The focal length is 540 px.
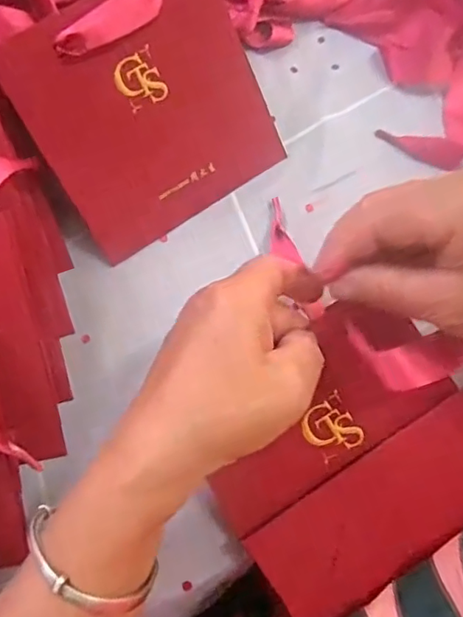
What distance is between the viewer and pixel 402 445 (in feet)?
0.942

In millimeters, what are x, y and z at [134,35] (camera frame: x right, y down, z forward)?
(-55, -155, 294)

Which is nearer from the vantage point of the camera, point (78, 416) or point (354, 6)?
point (78, 416)

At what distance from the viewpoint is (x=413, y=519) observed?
0.289m

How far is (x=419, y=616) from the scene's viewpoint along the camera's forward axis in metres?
0.258

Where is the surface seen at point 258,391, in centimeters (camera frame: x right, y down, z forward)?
(1.1, 3.4, 22.3)

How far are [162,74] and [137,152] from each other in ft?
0.158

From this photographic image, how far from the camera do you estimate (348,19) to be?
0.394 metres

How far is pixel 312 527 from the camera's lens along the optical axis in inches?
11.19

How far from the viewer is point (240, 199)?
0.352m

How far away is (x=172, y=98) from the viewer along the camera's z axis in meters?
0.316

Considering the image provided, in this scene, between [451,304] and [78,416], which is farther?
[78,416]

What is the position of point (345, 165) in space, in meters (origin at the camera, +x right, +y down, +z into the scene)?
(0.076, -0.098, 0.363)

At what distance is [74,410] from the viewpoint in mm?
313

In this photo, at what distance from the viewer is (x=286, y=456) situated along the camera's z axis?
0.282m

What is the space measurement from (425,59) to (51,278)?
0.303 metres

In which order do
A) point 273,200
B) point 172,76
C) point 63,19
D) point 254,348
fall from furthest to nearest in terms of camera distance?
point 273,200, point 172,76, point 63,19, point 254,348

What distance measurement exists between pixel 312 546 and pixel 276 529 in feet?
0.068

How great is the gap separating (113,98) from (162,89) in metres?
0.030

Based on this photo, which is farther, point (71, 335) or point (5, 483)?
point (71, 335)

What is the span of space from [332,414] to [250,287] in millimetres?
89

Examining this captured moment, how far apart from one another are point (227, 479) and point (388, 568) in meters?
0.095

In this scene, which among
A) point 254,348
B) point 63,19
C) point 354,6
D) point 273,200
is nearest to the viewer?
point 254,348
